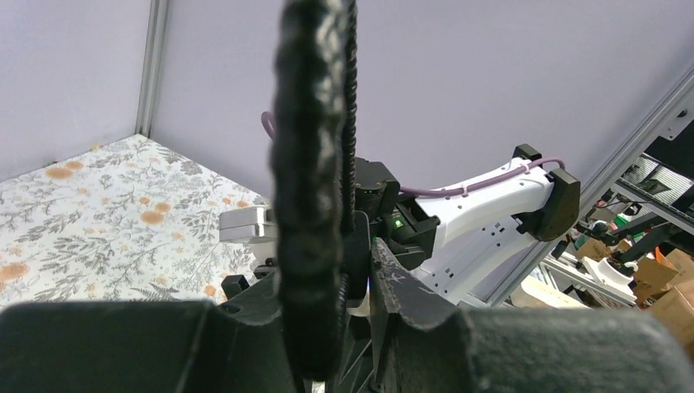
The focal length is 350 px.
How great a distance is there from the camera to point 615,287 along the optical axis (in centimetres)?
125.2

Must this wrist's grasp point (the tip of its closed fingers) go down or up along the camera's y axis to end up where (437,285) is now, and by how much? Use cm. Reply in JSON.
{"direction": "down", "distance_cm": 11.9}

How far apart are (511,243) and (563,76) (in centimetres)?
39.8

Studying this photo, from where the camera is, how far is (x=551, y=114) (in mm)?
721

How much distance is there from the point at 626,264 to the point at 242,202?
134.0 centimetres

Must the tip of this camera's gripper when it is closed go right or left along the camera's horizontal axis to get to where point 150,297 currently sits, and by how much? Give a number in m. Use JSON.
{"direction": "left", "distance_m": 0.314}

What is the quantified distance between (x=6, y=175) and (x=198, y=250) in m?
0.364

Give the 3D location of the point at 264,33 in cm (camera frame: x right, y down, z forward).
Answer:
(-18.5, -36.8, 77.1)

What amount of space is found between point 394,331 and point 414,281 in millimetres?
28

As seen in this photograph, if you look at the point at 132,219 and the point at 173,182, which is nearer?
the point at 132,219

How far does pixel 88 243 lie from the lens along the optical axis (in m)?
0.591

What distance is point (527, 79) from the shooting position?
2.302 feet

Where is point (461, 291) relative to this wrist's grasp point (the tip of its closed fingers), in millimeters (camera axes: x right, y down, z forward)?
(182, 128, 413)

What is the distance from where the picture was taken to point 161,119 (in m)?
0.917

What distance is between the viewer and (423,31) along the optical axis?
0.705 meters

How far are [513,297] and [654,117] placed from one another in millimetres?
532

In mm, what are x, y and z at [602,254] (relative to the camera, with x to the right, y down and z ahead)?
(979, 208, 1342)

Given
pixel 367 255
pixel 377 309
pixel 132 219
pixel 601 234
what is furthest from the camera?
pixel 601 234

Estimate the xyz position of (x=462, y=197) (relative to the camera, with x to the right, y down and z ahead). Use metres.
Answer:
(0.140, -0.003, 0.432)

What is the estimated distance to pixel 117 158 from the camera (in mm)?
798

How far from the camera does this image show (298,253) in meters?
0.069

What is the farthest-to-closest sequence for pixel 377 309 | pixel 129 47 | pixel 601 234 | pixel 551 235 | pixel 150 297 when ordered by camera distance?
pixel 601 234 > pixel 129 47 > pixel 150 297 > pixel 551 235 > pixel 377 309

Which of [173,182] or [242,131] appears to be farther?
[242,131]

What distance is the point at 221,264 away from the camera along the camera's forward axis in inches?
26.39

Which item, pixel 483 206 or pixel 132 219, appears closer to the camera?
pixel 483 206

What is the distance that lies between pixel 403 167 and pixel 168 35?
0.632 meters

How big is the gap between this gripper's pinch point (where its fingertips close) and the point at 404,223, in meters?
0.255
